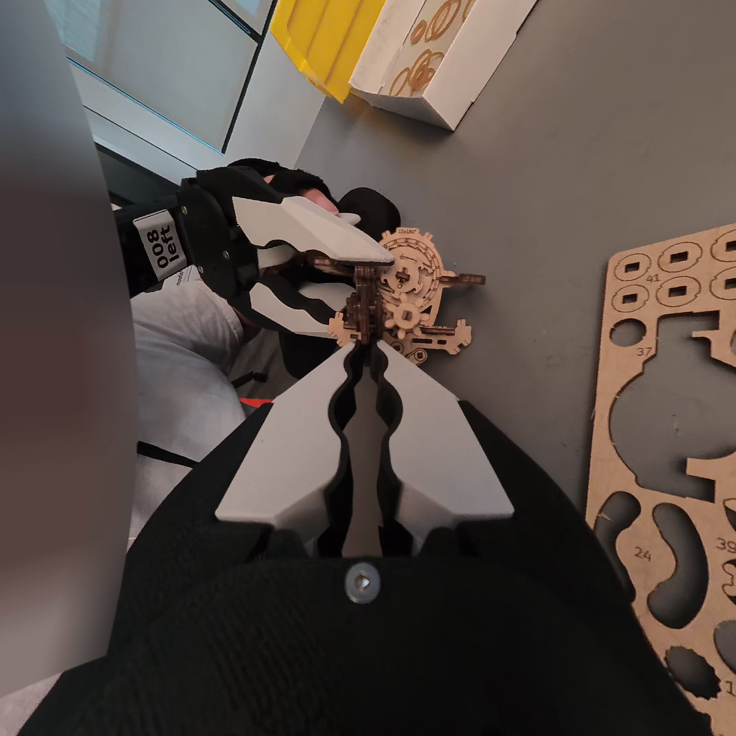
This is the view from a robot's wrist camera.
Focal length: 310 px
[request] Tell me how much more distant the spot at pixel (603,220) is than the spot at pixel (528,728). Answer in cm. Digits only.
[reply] 8.8
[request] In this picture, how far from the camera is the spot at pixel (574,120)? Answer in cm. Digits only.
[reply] 14.7
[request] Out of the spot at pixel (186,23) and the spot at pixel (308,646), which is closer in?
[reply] spot at pixel (308,646)
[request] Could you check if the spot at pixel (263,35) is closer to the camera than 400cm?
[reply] Yes.
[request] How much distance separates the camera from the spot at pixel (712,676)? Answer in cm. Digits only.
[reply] 7.8
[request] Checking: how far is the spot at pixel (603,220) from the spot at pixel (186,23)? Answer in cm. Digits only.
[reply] 285.6
